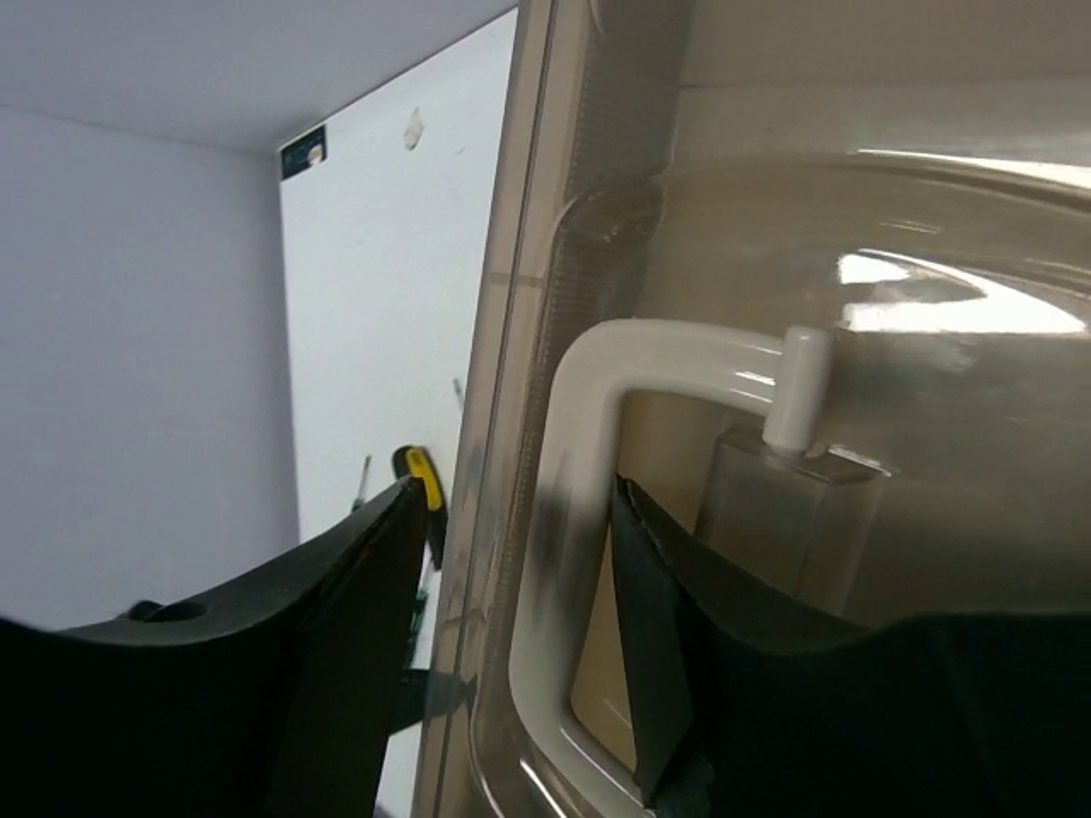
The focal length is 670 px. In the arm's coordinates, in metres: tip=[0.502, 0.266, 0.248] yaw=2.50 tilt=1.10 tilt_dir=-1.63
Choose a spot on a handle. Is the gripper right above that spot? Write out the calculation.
Handle: at (558, 587)
Going straight down, the gripper lands at: (898, 440)
Gap right in the picture ≈ 0.006 m (as if seen from straight overhead; perspective puts the point's pixel left of the landing spot)
Gap up in the picture ≈ -0.022 m
Picture right, in the arm's axes = (cos(yaw), sin(yaw)) = (cos(2.50), sin(2.50)) = (-0.801, 0.598)
Picture up, in the arm's axes = (-sin(yaw), cos(yaw)) = (-0.598, -0.801)
Move = gap right × picture right + gap up × picture up = 0.006 × (-0.801, 0.598) + (-0.022) × (-0.598, -0.801) = (0.008, 0.021) m
Goal = tip + move = (0.502, 0.266) + (0.008, 0.021) = (0.510, 0.287) m
Distance to move = √(0.008² + 0.021²) = 0.022 m
Lined up (within 0.02 m)? 0.022 ≥ 0.02, so no
